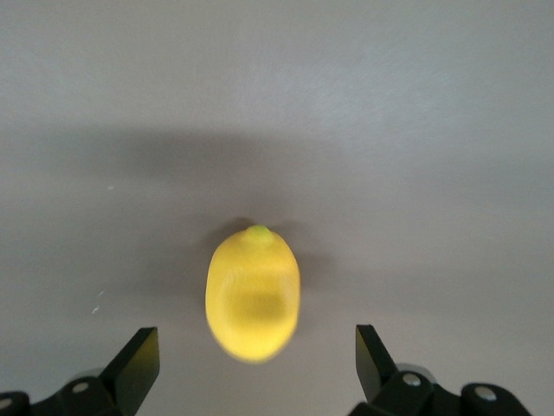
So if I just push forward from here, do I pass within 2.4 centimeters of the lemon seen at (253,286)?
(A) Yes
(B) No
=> A
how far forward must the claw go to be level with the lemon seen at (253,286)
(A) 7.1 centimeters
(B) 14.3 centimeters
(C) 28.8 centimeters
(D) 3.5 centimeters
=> D
